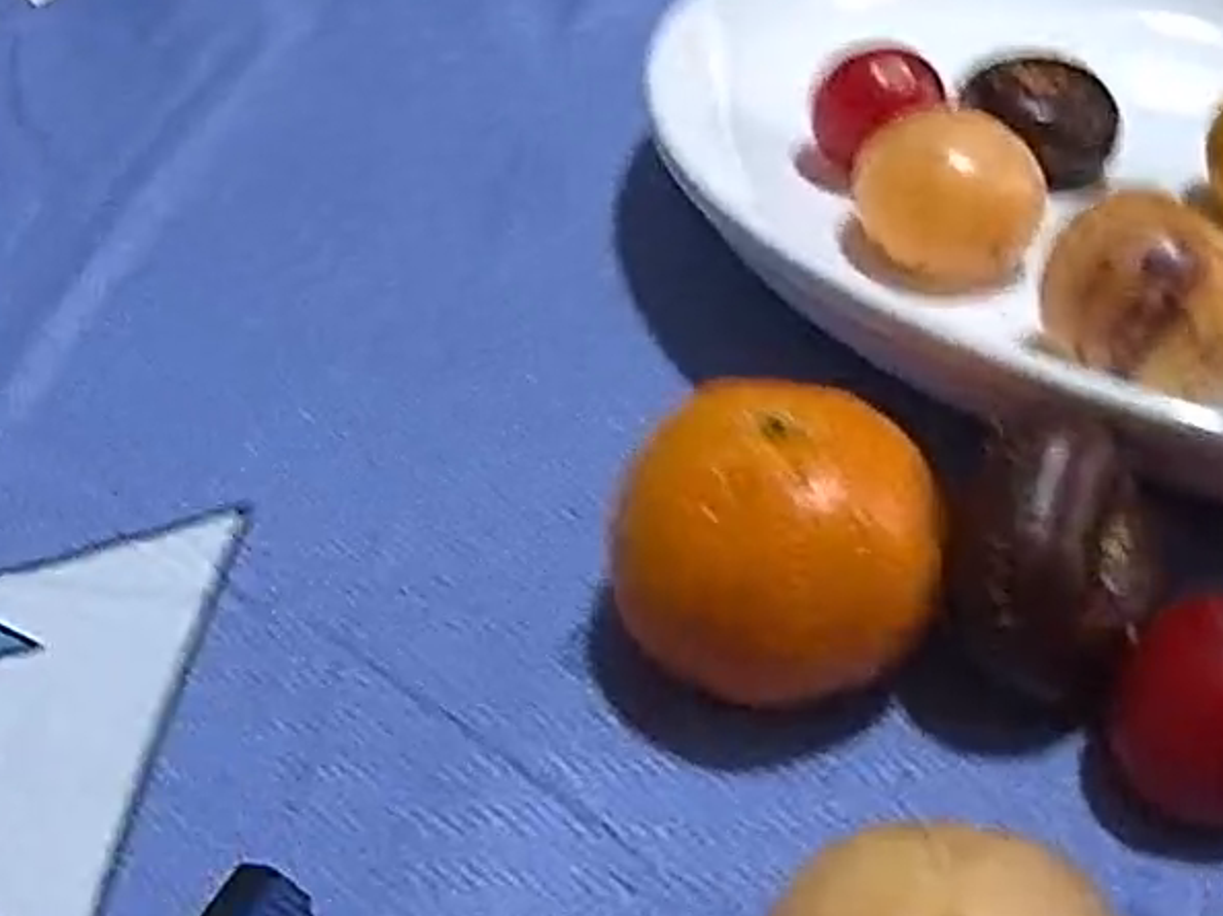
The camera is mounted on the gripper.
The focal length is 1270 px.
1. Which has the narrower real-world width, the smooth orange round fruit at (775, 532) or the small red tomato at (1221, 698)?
small red tomato
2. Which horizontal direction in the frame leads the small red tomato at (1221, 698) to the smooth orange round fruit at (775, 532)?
left
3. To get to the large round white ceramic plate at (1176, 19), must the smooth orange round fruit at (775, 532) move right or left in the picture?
right
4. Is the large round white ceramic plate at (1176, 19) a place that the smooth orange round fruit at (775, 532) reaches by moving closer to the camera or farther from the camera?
farther
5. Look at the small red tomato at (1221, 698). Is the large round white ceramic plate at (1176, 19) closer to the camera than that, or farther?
farther
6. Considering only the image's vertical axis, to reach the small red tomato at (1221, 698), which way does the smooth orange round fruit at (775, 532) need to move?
down
